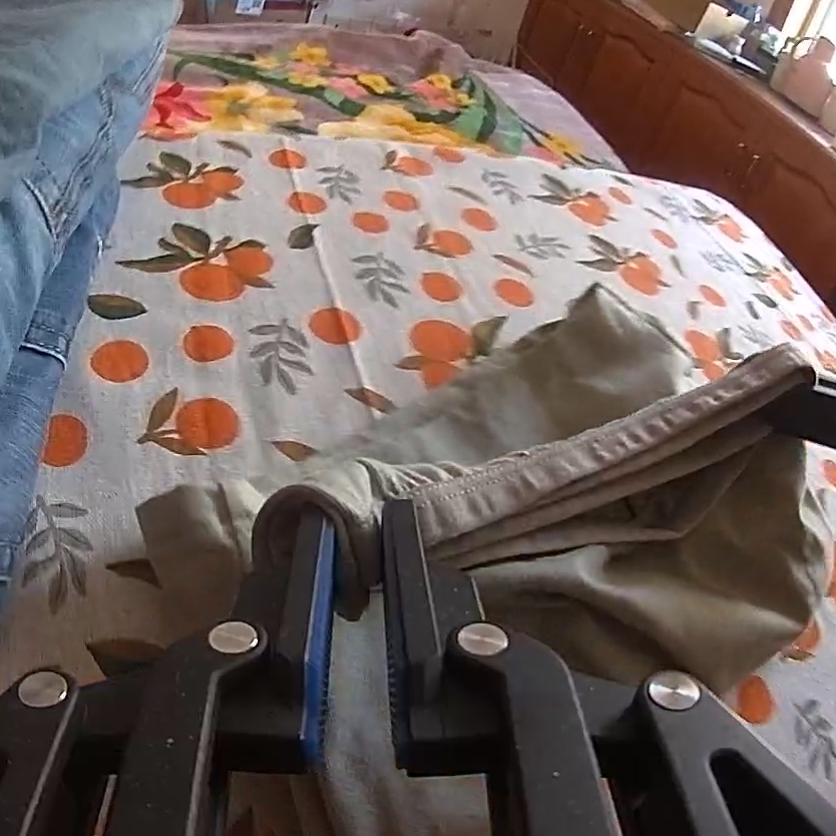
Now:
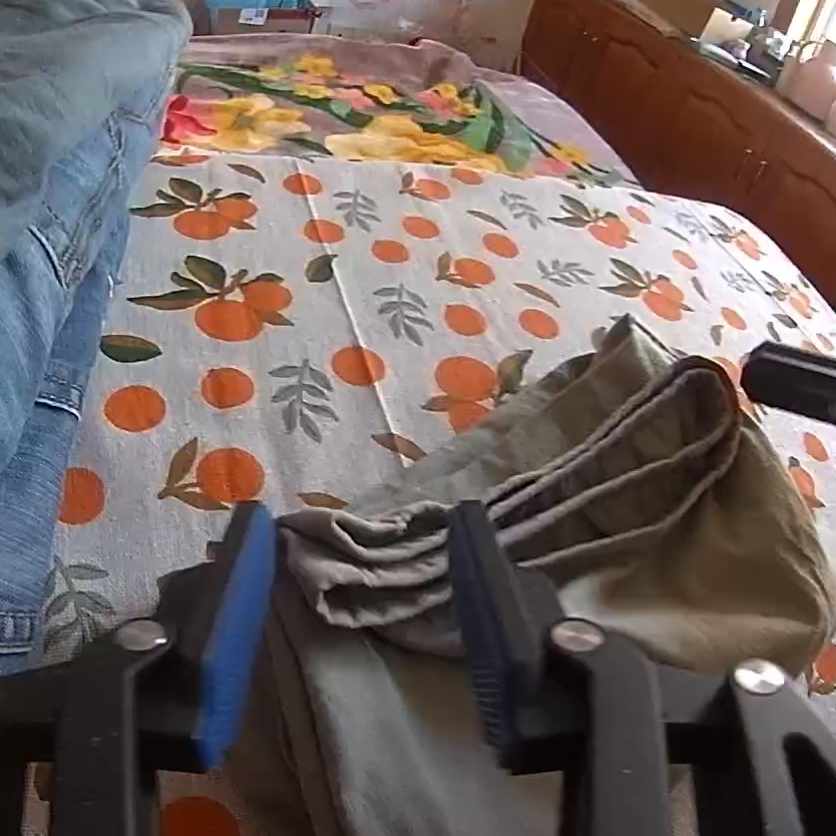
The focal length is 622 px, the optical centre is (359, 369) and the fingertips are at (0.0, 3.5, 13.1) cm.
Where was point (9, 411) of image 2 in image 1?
out of view
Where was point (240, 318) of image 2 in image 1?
[222, 280]
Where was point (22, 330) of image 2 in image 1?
[13, 269]
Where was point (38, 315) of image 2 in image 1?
[29, 258]
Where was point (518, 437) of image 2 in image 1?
[486, 393]
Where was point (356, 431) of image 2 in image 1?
[330, 385]
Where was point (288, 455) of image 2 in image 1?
[263, 405]
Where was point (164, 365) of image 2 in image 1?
[148, 322]
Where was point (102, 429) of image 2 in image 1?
[87, 379]
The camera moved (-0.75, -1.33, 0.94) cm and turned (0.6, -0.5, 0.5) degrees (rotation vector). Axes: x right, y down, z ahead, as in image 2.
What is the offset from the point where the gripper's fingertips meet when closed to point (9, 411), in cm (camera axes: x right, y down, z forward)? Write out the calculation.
Match in image 1: out of view, so can't triangulate
Depth ≈ 12.0 cm
Right of the camera ≈ -7.7 cm
Down from the camera ≈ 0.9 cm
Offset = (right, down, depth) - fingertips = (-7.7, 0.9, 12.0) - (0.0, 3.5, 13.1) = (-7.7, -2.6, -1.1) cm
Is that point where the fingertips would close? no
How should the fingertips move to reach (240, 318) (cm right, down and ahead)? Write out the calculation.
Match in image 1: (222, 280)
Lens distortion: small
Corrected for the turn = (222, 280) rotated by (-0.6, 0.5, -0.5) degrees = (227, 288)
Disparity in y = 288 - 318 = -30 px
Pixels from centre = 288 - 369 = -81 px
Depth = (focal length · move down - pixels from centre · move ahead) / disparity = (622 · (-1.33) - (-81) · 0.94) / (-30) = (-827.26 - (-76.14)) / (-30) = -751.12 / (-30) = 25.0 cm
Right of the camera = (x - centre x) · depth / focal length = (240 - 359) · 25.0 / 622 = -4.8 cm
Down from the camera = (y - centre y) · depth / focal length = (318 - 369) · 25.0 / 622 = -2.0 cm
Offset = (right, down, depth) - fingertips = (-4.8, -2.0, 25.0) - (0.0, 3.5, 13.1) = (-4.8, -5.5, 11.9) cm
Is that point where the fingertips would close? no
